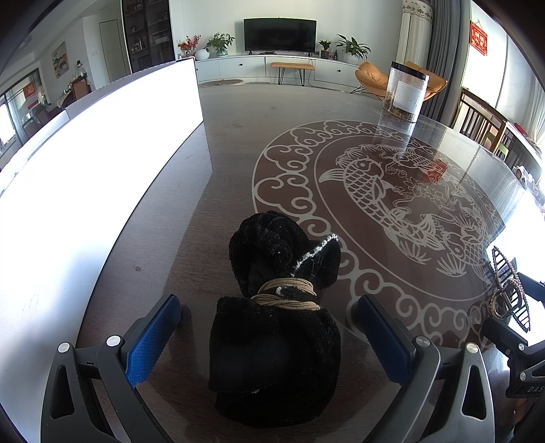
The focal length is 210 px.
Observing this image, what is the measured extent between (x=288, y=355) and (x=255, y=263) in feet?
0.143

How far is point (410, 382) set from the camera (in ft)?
0.143

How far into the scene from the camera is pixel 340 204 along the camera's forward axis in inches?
6.40

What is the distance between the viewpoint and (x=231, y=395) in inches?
2.39

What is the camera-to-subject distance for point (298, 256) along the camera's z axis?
3.54 inches

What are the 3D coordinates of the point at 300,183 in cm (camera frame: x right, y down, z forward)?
(2.9, -4.6, 17.7)

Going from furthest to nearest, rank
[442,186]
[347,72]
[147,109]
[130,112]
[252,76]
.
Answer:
[252,76] → [347,72] → [442,186] → [147,109] → [130,112]

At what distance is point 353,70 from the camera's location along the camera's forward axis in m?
1.802

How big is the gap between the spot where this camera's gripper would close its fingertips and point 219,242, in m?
0.046

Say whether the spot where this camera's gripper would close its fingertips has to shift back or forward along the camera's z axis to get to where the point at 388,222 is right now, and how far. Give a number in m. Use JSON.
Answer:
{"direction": "forward", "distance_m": 0.022}

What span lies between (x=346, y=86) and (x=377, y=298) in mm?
2825

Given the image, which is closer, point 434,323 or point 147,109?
point 434,323

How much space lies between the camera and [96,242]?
0.118m

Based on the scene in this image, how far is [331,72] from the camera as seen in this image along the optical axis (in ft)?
6.210

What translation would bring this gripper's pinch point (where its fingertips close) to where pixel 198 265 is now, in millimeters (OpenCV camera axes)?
(-45, -16, 1)

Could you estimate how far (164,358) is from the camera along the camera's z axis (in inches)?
3.75

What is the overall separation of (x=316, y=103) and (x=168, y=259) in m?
0.351

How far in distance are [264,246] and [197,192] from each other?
0.111 m

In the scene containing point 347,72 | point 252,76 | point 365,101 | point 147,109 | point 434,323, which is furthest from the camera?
point 252,76

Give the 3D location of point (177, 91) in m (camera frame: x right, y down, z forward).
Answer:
(-0.103, -0.167, 0.183)

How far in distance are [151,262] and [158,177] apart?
0.333ft

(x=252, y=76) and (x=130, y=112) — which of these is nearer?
(x=130, y=112)

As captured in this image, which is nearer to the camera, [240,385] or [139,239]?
[240,385]

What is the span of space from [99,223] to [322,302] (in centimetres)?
16.5

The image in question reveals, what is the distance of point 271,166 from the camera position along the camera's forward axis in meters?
0.192

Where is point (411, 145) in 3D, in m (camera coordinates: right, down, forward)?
(0.220, -0.140, 0.243)

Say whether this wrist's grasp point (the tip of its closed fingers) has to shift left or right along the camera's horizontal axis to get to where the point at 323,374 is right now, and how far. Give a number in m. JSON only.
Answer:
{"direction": "right", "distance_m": 0.021}
